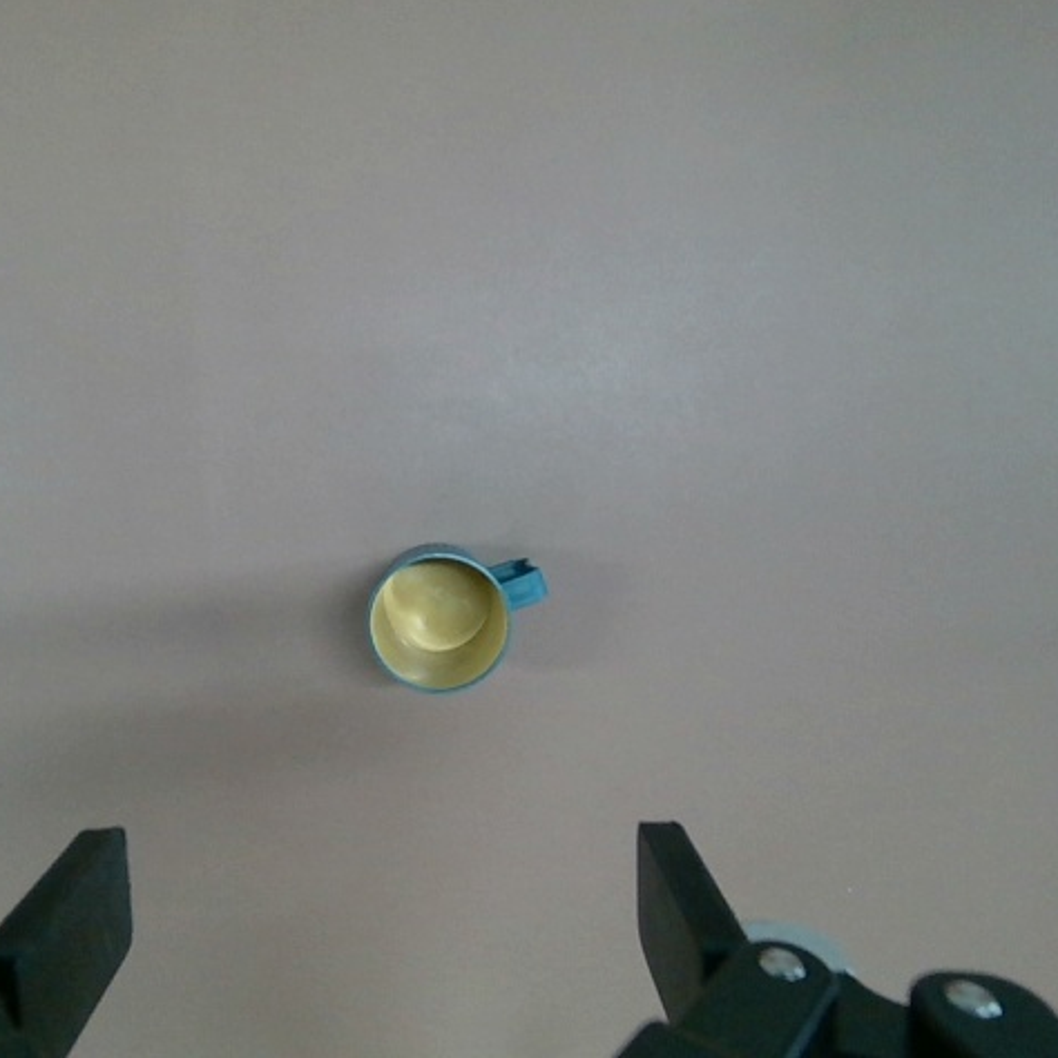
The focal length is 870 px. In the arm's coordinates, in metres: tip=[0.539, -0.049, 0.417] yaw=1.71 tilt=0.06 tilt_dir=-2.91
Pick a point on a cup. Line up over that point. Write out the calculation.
Cup: at (443, 610)
Going straight down, the gripper lands at: (423, 580)
Gap right in the image ≈ 0.013 m
Gap up in the image ≈ -0.021 m
Image right, in the arm's axes = (cos(yaw), sin(yaw)) = (cos(1.71), sin(1.71)) = (-0.139, 0.990)
Image up, in the arm's axes = (-sin(yaw), cos(yaw)) = (-0.990, -0.139)
Move = gap right × image right + gap up × image up = 0.013 × (-0.139, 0.990) + (-0.021) × (-0.990, -0.139) = (0.019, 0.016) m
Target = tip + move = (0.539, -0.049) + (0.019, 0.016) = (0.558, -0.033) m
Length of the move = √(0.019² + 0.016²) = 0.025 m
Lined up before the move (within 0.02 m)? 0.025 ≥ 0.02, so no
